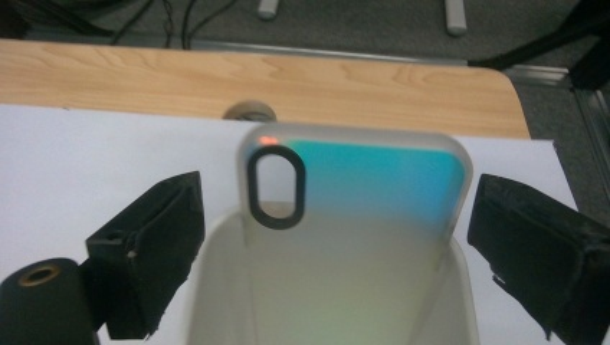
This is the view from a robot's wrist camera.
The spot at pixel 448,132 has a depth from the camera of 27.3 centimetres.
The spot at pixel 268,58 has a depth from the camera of 32.1 centimetres.
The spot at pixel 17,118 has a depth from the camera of 26.2 centimetres.
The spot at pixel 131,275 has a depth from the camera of 6.2 centimetres.
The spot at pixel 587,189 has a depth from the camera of 93.7 centimetres.
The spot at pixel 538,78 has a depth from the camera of 111.1 centimetres.
